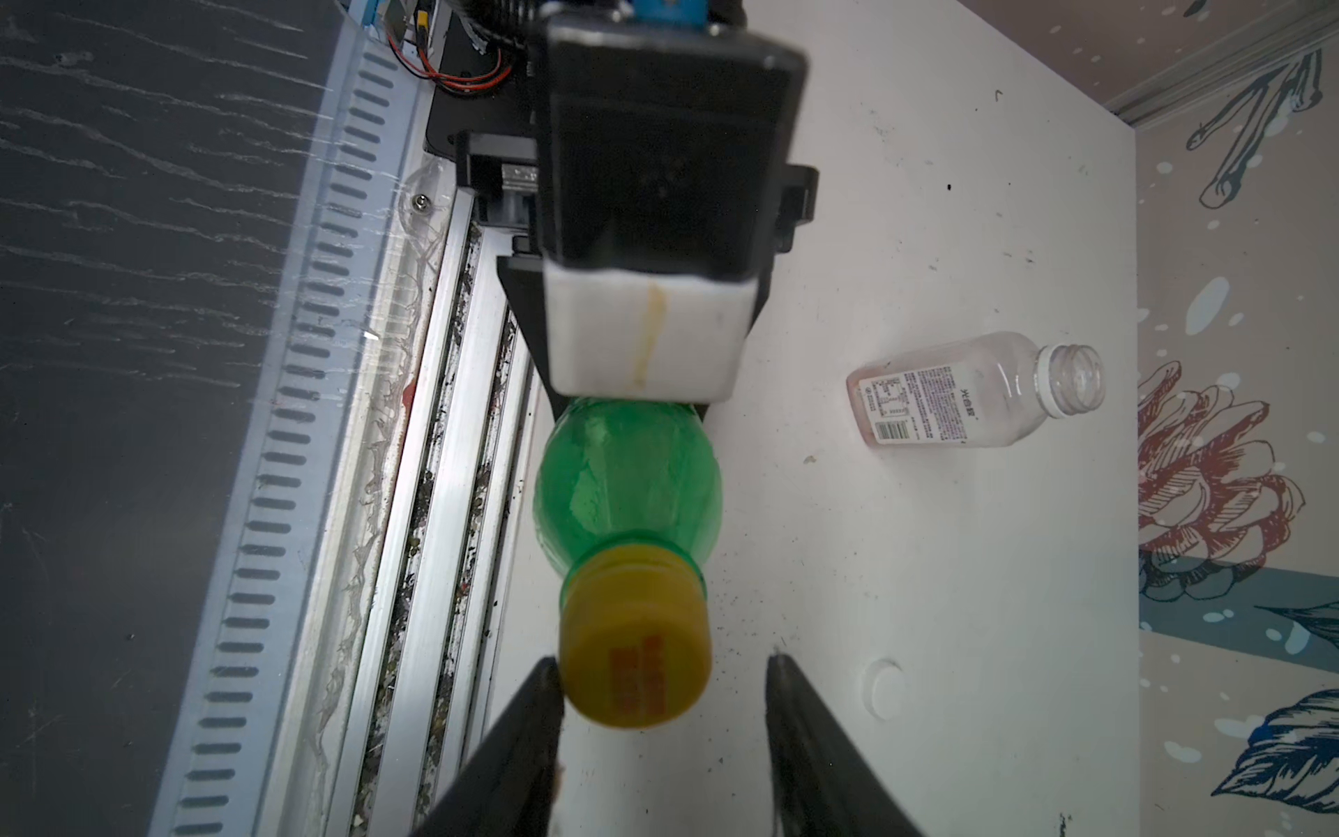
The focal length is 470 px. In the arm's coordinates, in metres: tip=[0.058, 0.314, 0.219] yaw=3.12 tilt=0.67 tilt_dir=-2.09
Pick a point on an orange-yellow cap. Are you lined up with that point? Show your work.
Orange-yellow cap: pixel (635, 651)
Where the gripper would land if lowered straight down: (669, 680)
Error right in the picture: about -0.009 m
Error up in the picture: about 0.008 m
Picture right, in the arm's axes = (cos(yaw), sin(yaw)) = (cos(3.12), sin(3.12)) = (-1.000, 0.022)
Picture up, in the arm's axes = (-sin(yaw), cos(yaw)) = (-0.022, -1.000)
Move = error right * picture right + error up * picture up = -0.009 * (-1.000, 0.022) + 0.008 * (-0.022, -1.000) = (0.009, -0.008) m
Target = tip + move = (0.058, 0.314) + (0.009, -0.008) = (0.067, 0.306) m
Distance to move = sqrt(0.009^2 + (-0.008)^2) = 0.012 m
Lined up (within 0.02 m)? 0.012 < 0.02, so yes
